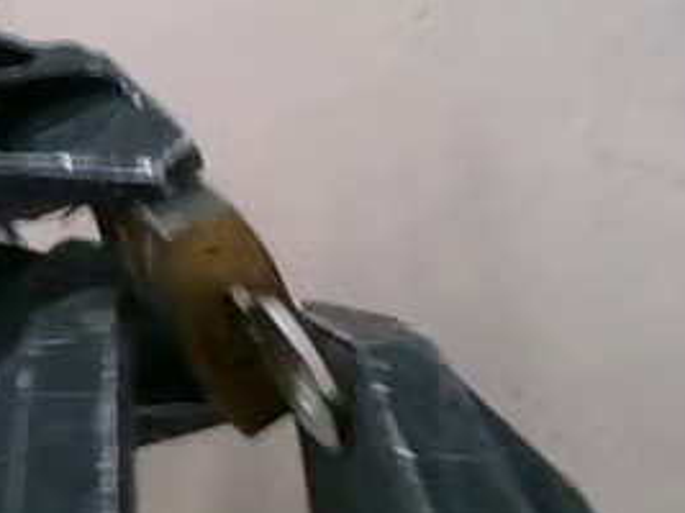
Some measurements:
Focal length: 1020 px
| measured depth of the silver key seen at (296, 375) | 8.8 cm. |
| the spot at (124, 16) depth estimate | 39.5 cm. |
| depth of the spot at (65, 468) | 7.0 cm. |
| 3D distance between the silver key seen at (296, 375) and the spot at (519, 360) | 13.4 cm. |
| range to the spot at (473, 401) | 8.1 cm. |
| closer: the spot at (593, 380) or the spot at (337, 211) | The spot at (593, 380). |
